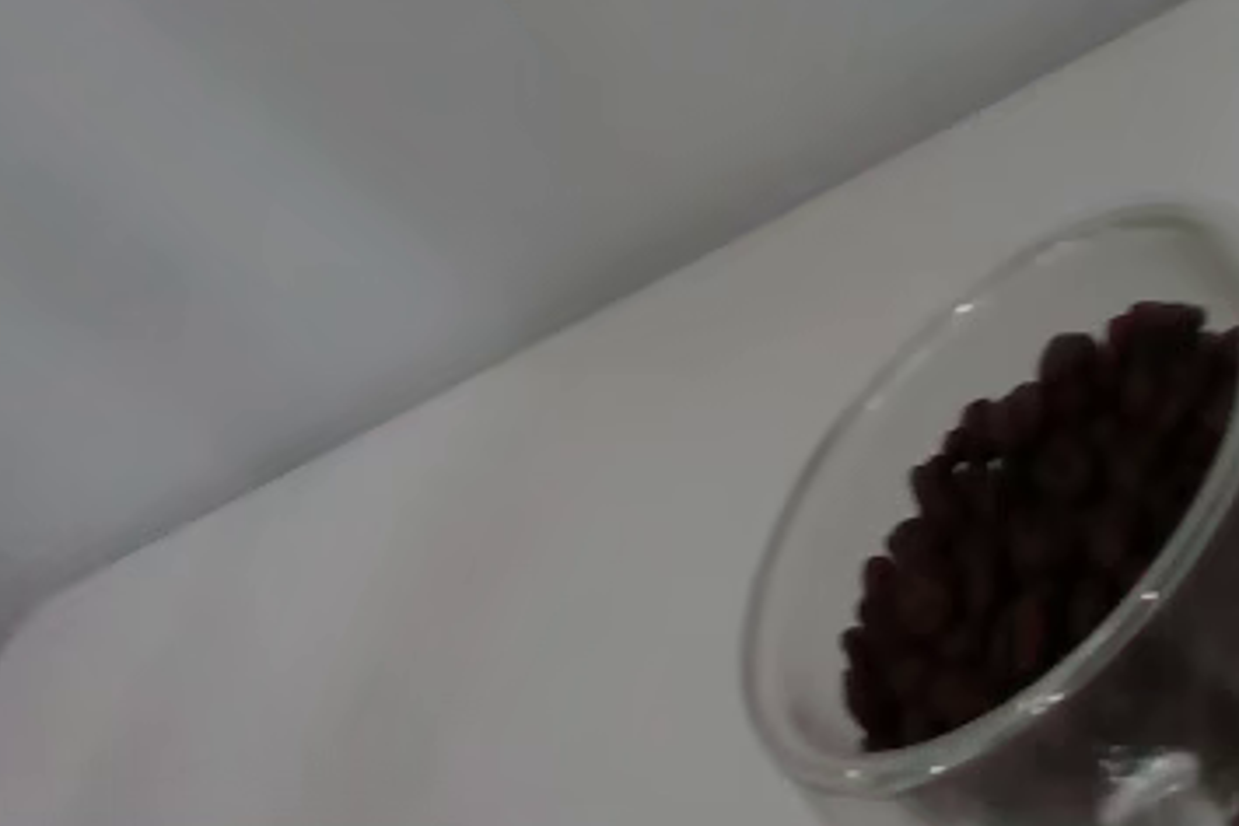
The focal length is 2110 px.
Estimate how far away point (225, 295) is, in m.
0.69
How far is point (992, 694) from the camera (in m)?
0.27
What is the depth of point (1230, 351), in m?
0.28
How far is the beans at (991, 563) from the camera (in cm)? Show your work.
Real size ~ 7.1 cm
Edges: (855, 719), (1206, 319)
Apparent size = sqrt((1206 - 855)**2 + (719 - 319)**2) = 532 px
Distance = focal length * real size / apparent size = 2110 * 7.1 / 532 = 28.2 cm
